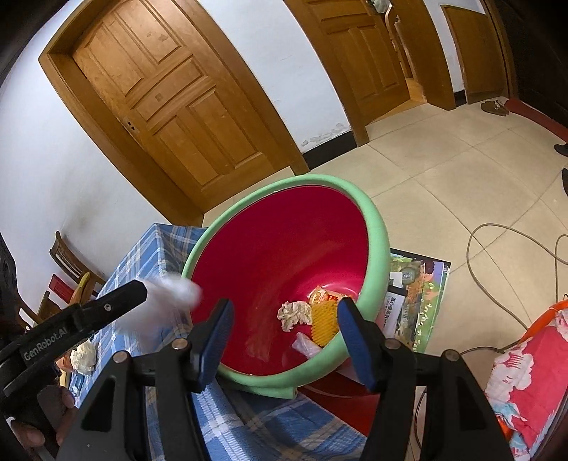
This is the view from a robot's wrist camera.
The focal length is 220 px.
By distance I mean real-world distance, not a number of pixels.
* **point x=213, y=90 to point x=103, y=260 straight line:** 164 cm
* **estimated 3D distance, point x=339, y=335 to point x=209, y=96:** 142 cm
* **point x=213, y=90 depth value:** 102 cm
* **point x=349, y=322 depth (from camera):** 10 cm
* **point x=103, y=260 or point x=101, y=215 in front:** point x=101, y=215
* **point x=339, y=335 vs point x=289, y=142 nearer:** point x=339, y=335
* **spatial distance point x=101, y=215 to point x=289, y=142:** 142 cm
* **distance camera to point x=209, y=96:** 105 cm
